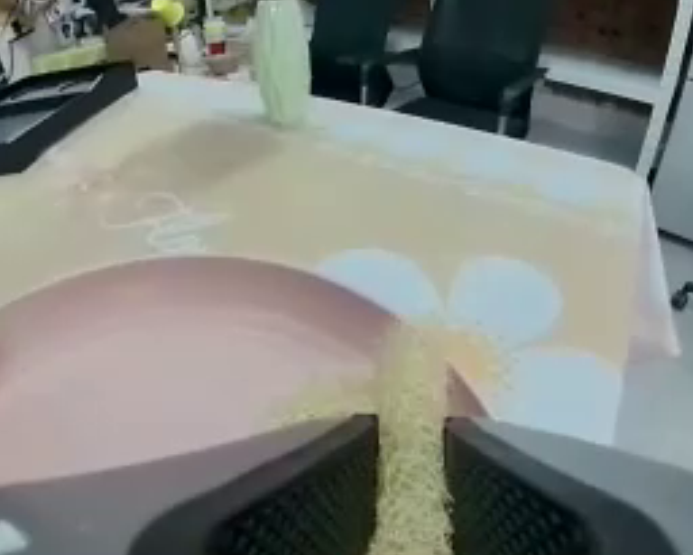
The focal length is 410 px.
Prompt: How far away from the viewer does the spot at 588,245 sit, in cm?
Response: 23.1

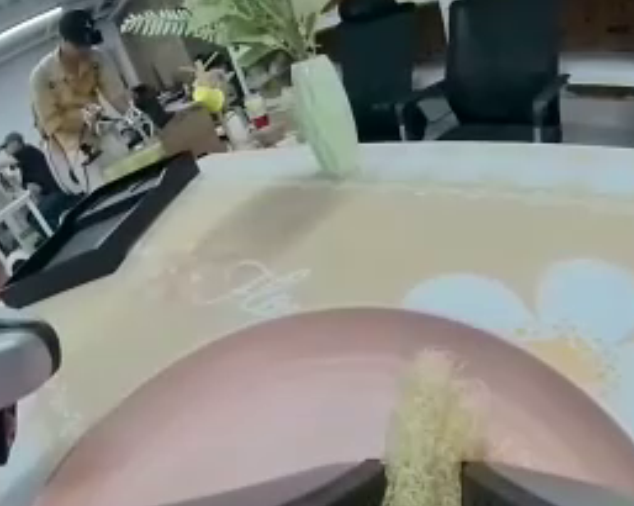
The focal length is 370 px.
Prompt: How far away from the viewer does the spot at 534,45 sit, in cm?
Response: 108.7

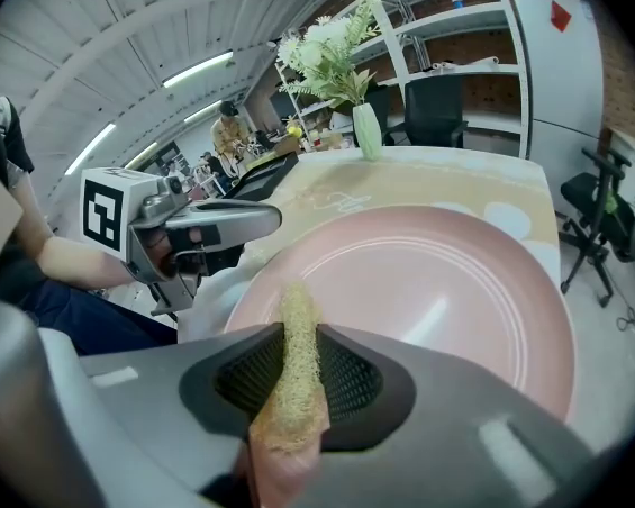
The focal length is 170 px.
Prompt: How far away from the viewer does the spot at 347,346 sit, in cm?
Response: 8.0

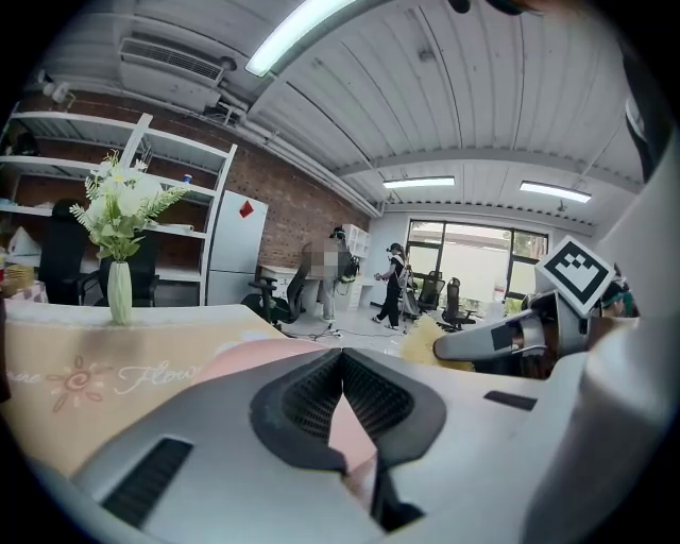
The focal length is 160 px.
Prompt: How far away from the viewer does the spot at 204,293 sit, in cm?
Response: 131.8

